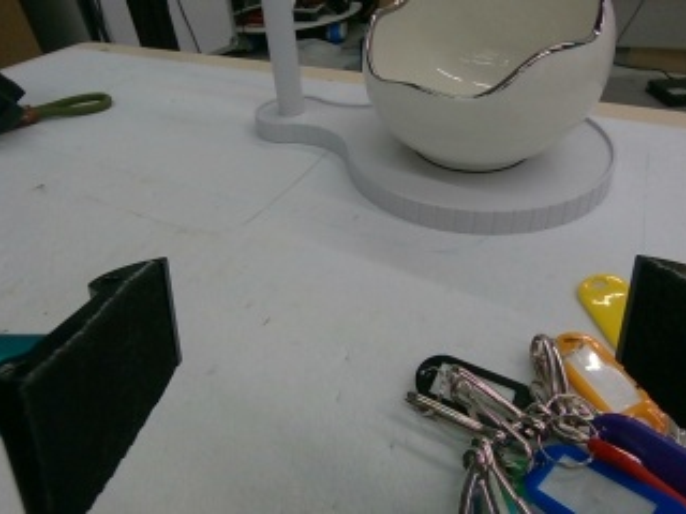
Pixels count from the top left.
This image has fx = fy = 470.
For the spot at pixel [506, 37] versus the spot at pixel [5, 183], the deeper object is the spot at pixel [5, 183].
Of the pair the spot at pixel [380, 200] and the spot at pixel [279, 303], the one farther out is the spot at pixel [380, 200].
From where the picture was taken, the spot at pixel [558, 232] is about 25 cm away.
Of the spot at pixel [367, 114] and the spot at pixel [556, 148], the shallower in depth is the spot at pixel [556, 148].
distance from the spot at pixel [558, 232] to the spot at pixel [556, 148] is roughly 7 cm
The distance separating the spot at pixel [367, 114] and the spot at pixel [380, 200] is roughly 10 cm.
